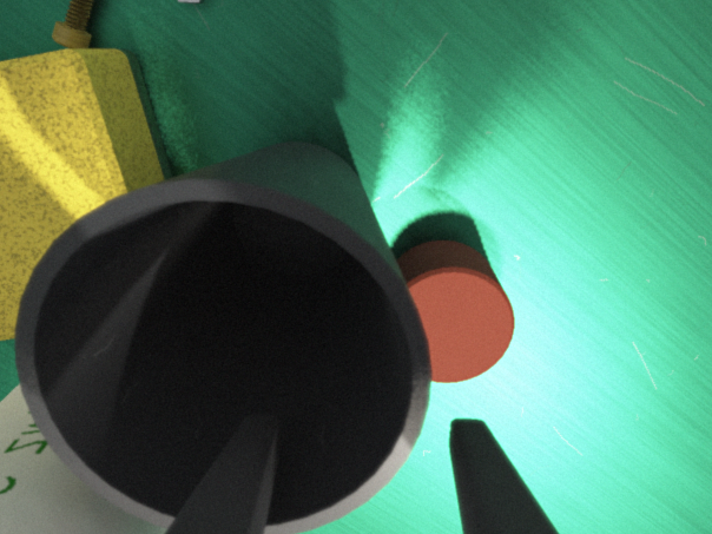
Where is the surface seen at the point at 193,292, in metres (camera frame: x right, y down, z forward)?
(-0.042, 0.007, 0.148)

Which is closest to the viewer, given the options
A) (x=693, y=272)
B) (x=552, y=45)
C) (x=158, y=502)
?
(x=158, y=502)

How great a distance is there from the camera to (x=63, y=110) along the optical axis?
13.9 centimetres

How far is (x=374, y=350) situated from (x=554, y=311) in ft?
0.32

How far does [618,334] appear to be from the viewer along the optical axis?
0.652 feet

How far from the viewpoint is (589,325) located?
19.8 centimetres

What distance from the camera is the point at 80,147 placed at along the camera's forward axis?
0.467 feet

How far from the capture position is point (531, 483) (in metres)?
0.22

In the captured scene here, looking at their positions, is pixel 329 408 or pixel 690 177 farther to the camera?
pixel 690 177

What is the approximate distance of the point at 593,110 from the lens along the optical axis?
172mm

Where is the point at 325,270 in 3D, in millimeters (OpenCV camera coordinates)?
(-10, 1, 187)

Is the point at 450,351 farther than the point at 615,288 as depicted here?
No

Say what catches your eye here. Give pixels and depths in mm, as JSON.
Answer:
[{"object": "cup", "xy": [228, 338], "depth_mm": 148}, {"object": "cylinder", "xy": [459, 309], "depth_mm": 167}]

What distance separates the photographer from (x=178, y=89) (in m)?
0.17

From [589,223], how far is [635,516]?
12.8 centimetres

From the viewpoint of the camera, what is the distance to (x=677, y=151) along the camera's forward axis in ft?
0.58

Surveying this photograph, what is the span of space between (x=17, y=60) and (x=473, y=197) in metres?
0.13

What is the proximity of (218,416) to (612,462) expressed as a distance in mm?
165
